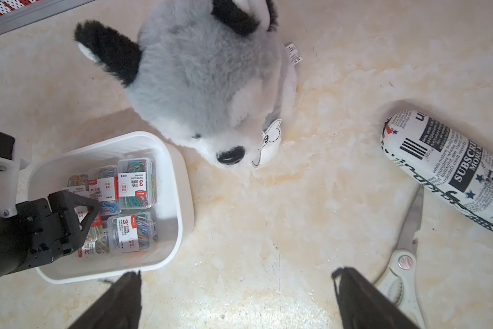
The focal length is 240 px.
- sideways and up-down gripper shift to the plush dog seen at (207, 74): 0.7 inches left, 2.5 inches up
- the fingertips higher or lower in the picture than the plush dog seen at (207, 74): lower
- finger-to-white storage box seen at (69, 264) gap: 15.0 inches
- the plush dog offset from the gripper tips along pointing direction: 3.0 inches
